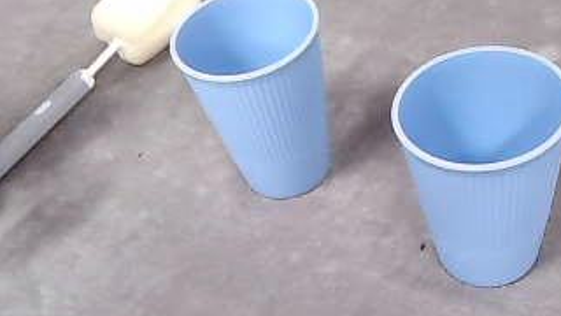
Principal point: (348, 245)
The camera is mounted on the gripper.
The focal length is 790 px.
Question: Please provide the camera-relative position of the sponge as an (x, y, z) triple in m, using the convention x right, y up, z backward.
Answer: (-0.152, 0.166, -0.572)

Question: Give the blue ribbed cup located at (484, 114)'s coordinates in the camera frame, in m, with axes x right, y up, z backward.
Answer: (0.070, 0.067, -0.407)

